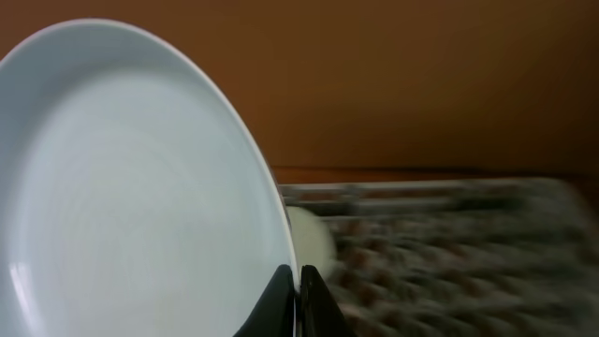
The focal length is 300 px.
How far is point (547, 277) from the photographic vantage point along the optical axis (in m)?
0.45

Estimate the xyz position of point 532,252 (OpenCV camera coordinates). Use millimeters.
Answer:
(366, 132, 467)

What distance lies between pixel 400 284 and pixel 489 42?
34.7 cm

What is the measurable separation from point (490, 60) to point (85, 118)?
0.46 metres

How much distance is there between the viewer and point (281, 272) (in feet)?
0.27

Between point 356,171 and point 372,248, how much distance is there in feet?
0.51

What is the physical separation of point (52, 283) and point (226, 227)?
9.0 centimetres

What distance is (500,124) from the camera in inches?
19.29

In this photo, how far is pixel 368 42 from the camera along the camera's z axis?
1.241 feet

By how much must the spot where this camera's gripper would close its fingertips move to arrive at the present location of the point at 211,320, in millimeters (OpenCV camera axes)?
(-30, 20, 14)

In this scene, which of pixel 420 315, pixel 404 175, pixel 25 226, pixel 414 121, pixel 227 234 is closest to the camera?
pixel 227 234

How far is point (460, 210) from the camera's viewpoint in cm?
48.8

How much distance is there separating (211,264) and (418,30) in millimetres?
369

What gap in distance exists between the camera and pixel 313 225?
462 millimetres

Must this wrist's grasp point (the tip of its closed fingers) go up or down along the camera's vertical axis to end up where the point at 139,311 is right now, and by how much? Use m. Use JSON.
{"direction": "down", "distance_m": 0.024}

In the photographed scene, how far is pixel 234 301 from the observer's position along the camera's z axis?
10.6cm

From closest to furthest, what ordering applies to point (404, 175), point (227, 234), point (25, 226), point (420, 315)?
point (227, 234), point (25, 226), point (420, 315), point (404, 175)

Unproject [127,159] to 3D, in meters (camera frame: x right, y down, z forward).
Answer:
(-0.072, -0.003, 0.128)

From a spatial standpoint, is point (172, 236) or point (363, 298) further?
point (363, 298)

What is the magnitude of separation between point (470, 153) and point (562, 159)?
0.601 feet

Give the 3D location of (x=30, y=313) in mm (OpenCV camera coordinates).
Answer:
(-122, 67, 138)

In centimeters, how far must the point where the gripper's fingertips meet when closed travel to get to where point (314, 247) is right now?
36.3

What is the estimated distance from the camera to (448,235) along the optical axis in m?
0.48

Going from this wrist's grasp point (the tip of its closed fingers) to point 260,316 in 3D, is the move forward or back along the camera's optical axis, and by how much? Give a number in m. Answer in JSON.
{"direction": "back", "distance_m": 0.033}

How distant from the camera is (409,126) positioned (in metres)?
0.49

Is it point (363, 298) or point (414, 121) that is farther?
point (414, 121)

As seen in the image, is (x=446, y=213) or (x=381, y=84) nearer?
(x=381, y=84)
